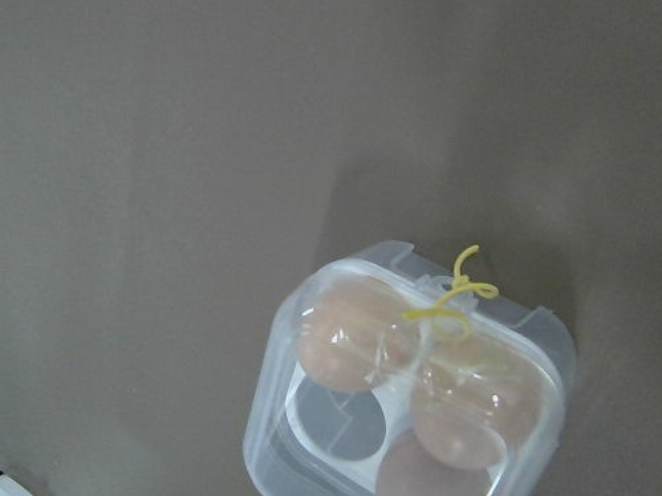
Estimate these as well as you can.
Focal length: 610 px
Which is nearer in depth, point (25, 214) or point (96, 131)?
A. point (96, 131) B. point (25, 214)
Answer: A.
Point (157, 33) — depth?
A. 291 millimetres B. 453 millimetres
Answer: A.
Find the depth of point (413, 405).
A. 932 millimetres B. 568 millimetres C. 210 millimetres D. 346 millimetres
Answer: C.
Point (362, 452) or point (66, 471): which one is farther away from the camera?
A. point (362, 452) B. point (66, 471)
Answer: B.
